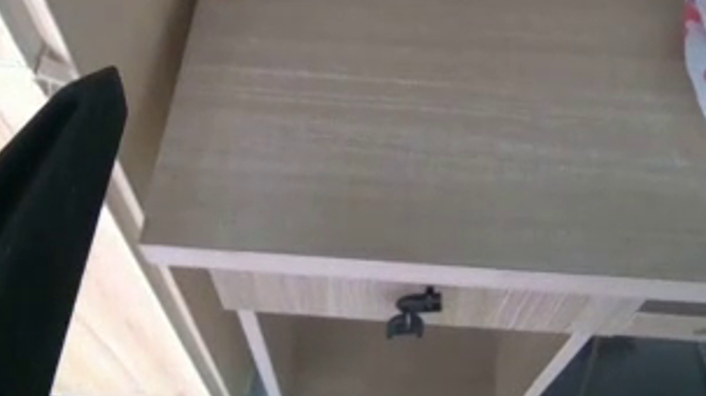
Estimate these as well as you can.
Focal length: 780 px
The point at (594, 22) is 0.0 cm above the work surface.
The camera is 40.4 cm above the work surface.
